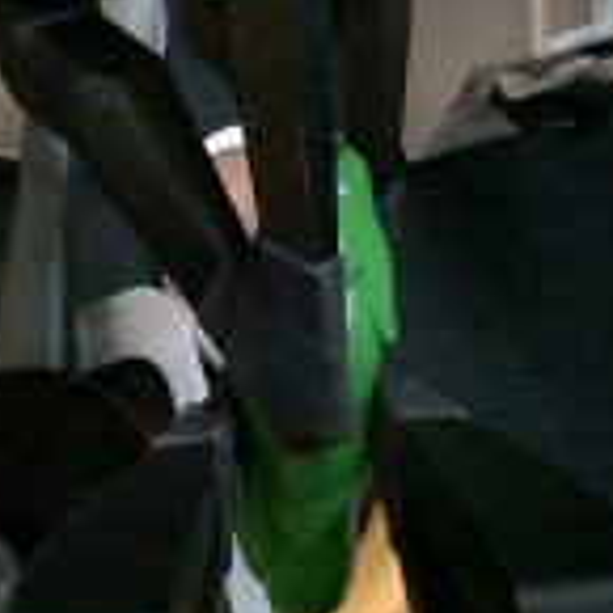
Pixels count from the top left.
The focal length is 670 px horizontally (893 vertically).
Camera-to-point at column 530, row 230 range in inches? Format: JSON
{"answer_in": 13.8}
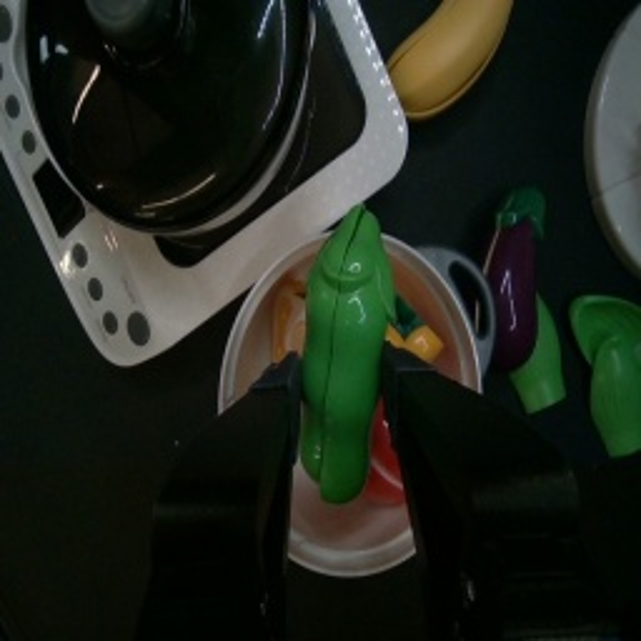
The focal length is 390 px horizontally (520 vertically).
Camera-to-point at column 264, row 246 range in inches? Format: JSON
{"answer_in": 7.1}
